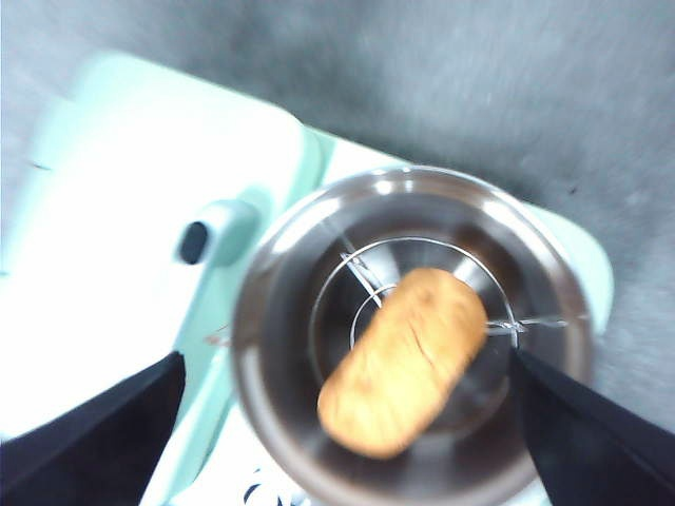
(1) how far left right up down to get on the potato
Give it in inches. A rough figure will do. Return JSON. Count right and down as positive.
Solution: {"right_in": 1, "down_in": 2}
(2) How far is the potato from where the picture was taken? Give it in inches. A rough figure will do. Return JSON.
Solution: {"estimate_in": 8}
